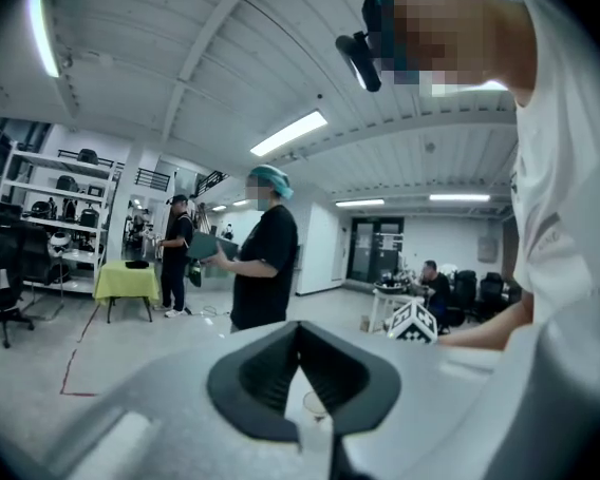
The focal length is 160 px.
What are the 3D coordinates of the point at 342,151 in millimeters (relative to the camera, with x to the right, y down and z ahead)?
(767, -1572, 2592)

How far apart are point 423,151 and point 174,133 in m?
4.317

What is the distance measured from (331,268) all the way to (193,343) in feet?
13.263

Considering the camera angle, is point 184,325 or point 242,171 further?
point 242,171

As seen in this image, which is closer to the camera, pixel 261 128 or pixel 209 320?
pixel 209 320

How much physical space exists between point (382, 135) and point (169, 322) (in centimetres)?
364.6

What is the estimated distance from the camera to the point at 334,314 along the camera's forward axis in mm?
2928

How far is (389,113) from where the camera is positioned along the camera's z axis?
156.3 cm

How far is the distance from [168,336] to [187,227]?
1332mm

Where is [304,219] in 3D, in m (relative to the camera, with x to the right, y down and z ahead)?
(0.125, -0.521, 4.097)

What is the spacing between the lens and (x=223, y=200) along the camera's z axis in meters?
5.441

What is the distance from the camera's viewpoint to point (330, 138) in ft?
7.472

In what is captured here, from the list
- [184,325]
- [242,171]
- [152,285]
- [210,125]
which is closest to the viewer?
[152,285]

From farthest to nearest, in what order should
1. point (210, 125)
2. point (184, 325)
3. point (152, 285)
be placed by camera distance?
point (210, 125)
point (184, 325)
point (152, 285)

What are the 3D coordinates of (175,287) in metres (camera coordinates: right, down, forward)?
(-1.679, 0.644, 1.758)

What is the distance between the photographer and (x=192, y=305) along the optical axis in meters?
2.215

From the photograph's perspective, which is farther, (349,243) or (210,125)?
(349,243)

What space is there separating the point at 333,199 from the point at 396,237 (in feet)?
7.777

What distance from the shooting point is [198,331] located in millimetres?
1551

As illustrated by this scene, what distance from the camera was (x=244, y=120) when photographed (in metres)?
1.992

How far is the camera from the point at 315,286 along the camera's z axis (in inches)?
168.02

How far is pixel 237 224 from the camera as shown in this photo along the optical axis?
5781 millimetres

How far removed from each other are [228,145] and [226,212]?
13.118ft
